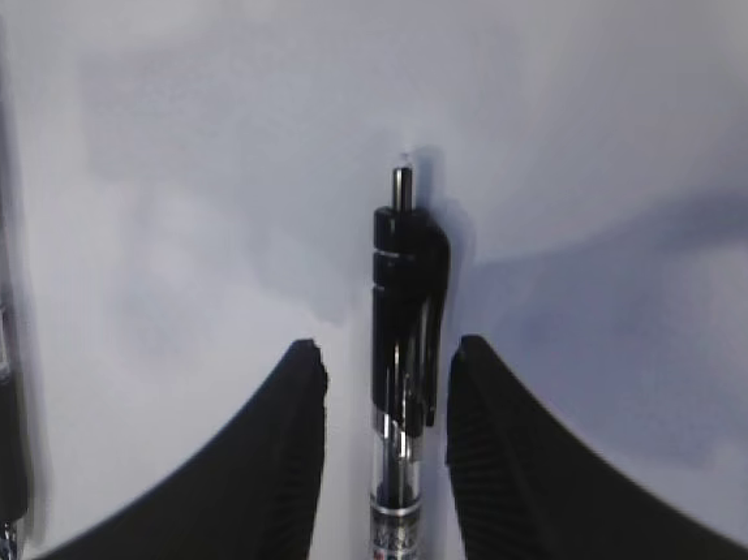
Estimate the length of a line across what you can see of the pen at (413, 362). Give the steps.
Physical span: about 1.4 cm
Endpoints: (373, 362), (436, 363)
Apparent span = sqrt((436 - 373)^2 + (363 - 362)^2) = 63 px
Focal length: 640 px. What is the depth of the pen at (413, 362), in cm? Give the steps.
Depth = focal length * physical span / apparent span = 640 * 1.4 / 63 = 14.2 cm
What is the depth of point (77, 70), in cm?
14.2
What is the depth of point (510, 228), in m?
0.133
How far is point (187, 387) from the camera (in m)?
0.157
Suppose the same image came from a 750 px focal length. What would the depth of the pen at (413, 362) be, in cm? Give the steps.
Depth = focal length * physical span / apparent span = 750 * 1.4 / 63 = 16.7 cm
